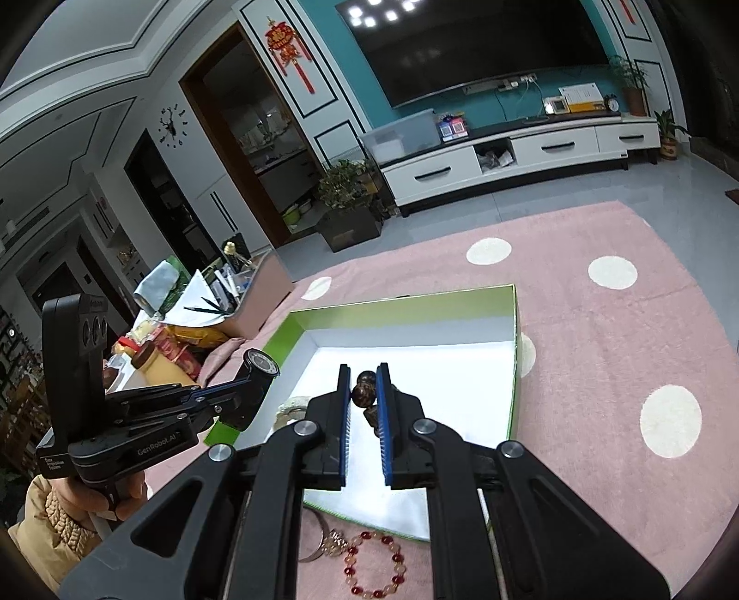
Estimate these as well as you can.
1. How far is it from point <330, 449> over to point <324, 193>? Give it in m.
2.039
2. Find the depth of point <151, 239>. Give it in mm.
2948
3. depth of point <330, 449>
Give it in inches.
3.0
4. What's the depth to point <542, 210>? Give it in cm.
119.9
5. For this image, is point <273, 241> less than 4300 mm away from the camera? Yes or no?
Yes.
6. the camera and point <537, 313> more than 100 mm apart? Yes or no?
Yes.
